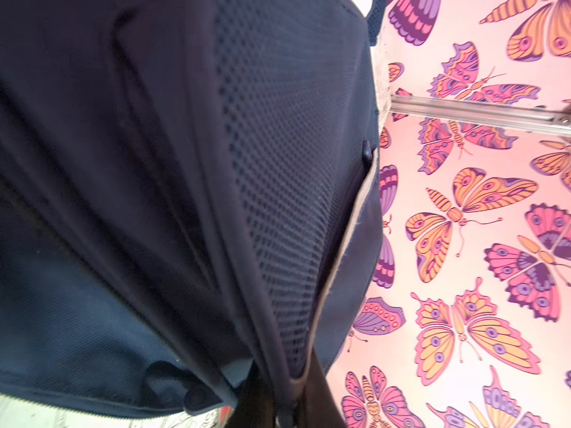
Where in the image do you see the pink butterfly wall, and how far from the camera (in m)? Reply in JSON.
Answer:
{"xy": [512, 259], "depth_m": 0.537}

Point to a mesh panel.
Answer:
(282, 207)

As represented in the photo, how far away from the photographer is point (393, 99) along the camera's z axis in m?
0.70

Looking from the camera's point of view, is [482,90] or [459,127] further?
[459,127]

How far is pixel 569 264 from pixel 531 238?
0.07 m

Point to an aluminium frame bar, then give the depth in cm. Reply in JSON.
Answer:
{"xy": [493, 116], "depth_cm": 58.4}

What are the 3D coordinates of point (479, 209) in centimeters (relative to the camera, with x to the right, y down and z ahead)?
(47.7, -1.0, 58.1)

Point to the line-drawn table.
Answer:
(1, 407)

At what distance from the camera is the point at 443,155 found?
0.64m

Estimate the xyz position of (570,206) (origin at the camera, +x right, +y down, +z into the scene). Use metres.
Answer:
(0.614, -0.016, 0.508)

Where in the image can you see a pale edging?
[348,238]

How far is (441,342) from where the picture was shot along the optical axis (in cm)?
57.0

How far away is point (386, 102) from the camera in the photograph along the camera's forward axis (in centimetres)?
61.6

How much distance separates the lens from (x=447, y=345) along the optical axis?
22.24 inches

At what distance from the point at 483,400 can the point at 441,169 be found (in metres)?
0.50

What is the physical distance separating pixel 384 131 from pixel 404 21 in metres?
0.29

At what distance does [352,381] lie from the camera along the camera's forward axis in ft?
2.12

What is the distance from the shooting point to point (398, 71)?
1.949ft

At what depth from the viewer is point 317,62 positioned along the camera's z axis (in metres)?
0.07

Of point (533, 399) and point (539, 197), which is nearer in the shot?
point (533, 399)

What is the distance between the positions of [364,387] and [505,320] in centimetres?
35.9

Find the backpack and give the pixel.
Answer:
[112,193]

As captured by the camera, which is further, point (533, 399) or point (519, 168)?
point (519, 168)
